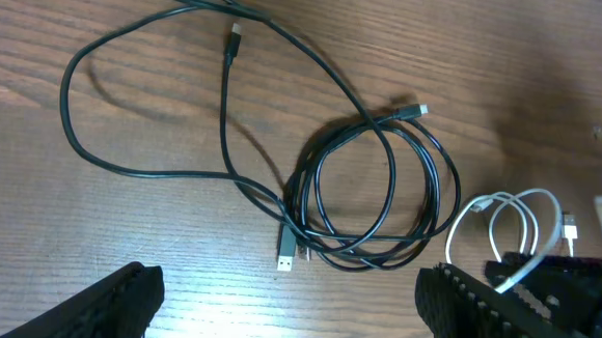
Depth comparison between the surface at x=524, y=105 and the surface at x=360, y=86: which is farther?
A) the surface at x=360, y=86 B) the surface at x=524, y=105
B
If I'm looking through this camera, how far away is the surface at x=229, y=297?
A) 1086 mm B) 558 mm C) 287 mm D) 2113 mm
C
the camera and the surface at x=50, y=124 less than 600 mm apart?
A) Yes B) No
A
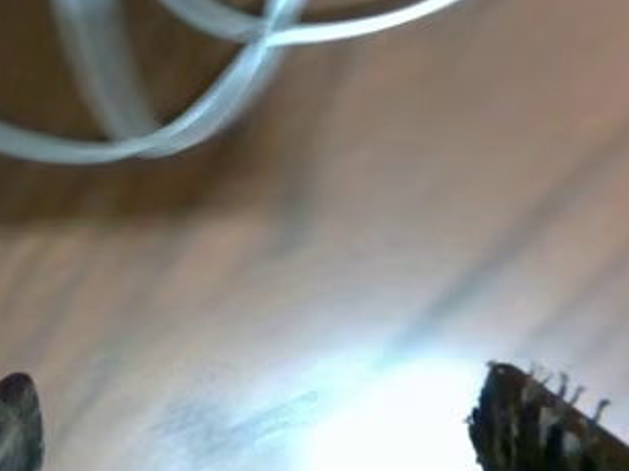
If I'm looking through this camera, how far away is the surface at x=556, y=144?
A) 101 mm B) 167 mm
B
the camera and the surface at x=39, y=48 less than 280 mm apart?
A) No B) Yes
B
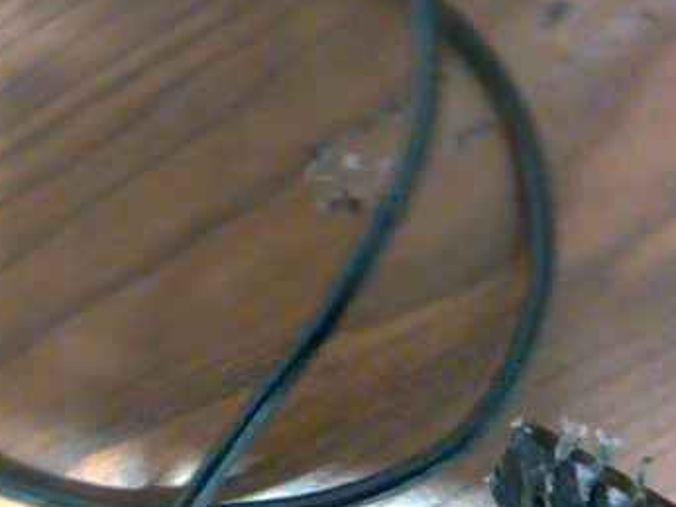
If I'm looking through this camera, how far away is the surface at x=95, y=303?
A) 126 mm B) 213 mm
A
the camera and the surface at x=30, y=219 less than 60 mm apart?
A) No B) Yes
A
